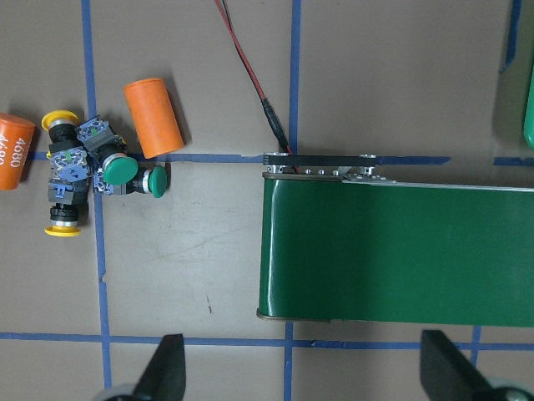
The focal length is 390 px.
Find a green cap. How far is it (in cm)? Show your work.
Location: (158, 175)
Opposite edges: (158, 166), (158, 197)
Size in pixels = 197 - 166 = 31 px
Real size ≈ 3.7 cm
Distance from the camera = focal length · real size / size in pixels = 390 · 3.7 / 31 = 46.5 cm
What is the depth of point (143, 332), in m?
0.509
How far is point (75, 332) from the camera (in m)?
0.511
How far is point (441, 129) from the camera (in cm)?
45.6
